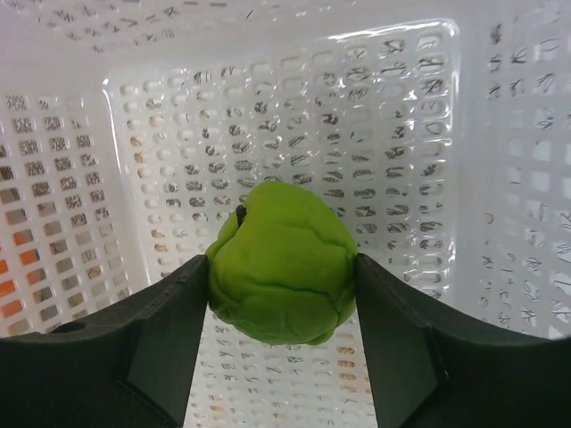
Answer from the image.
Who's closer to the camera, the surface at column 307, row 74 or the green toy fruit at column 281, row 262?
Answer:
the green toy fruit at column 281, row 262
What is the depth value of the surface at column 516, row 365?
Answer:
4.6 cm
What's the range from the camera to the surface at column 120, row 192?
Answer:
21.0 cm
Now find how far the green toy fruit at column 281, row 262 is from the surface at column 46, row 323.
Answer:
13.7 cm
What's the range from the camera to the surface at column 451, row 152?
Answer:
16.4 cm
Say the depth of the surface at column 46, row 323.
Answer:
17.9 cm
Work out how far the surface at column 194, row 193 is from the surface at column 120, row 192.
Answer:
4.7 cm
